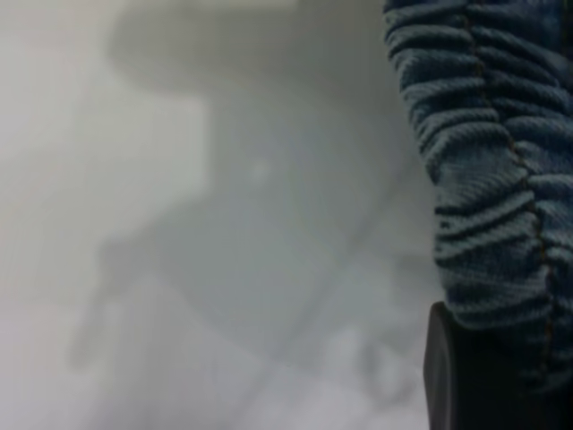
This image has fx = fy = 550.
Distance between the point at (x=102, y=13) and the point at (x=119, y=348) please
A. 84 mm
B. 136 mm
B.

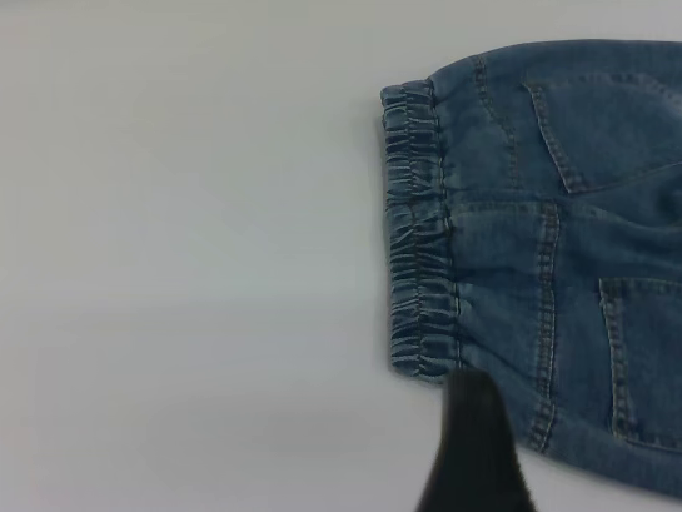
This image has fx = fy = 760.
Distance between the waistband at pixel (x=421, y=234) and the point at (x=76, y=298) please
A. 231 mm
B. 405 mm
A.

